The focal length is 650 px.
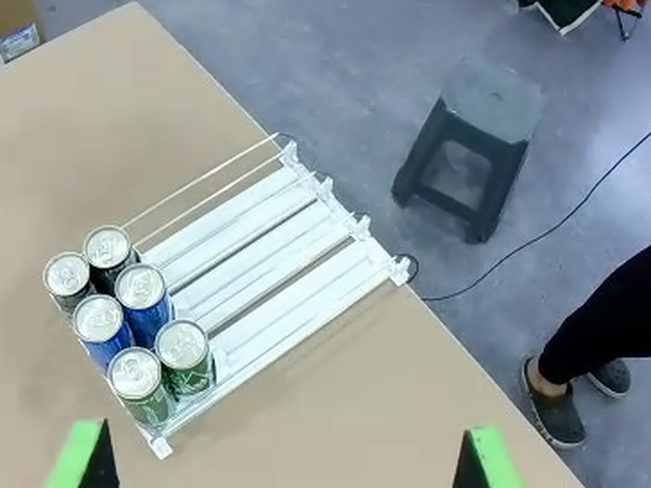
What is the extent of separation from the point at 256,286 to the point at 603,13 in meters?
2.45

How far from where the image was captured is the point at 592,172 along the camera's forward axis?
2.11m

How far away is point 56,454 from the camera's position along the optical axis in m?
0.67

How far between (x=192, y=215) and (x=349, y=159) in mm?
1230

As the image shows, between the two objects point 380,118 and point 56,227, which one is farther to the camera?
point 380,118

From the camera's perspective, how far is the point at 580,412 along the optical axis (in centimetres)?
172.3

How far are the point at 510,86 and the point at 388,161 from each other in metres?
0.51

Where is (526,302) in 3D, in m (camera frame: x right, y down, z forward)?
(0.601, 0.172, 1.854)

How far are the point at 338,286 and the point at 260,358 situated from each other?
13.5cm

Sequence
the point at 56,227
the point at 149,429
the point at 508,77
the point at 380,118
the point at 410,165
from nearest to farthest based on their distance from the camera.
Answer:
the point at 149,429 → the point at 56,227 → the point at 508,77 → the point at 410,165 → the point at 380,118

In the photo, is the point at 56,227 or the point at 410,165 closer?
the point at 56,227

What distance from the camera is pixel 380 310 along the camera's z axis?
2.611 ft

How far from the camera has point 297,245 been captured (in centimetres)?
82.7

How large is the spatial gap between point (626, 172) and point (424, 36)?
0.89m

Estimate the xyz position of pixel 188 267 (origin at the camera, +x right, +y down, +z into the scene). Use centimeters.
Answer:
(-17.2, 2.9, 79.7)

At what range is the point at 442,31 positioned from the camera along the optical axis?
92.36 inches

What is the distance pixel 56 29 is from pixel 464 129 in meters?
1.55

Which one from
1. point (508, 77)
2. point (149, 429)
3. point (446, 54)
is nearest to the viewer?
point (149, 429)

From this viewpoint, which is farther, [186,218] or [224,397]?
[186,218]

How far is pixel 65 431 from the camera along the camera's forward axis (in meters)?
0.69

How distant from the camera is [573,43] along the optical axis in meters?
2.42

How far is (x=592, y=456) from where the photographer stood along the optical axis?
5.462ft

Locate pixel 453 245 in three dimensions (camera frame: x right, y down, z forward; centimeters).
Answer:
(38.4, 0.4, 190.9)
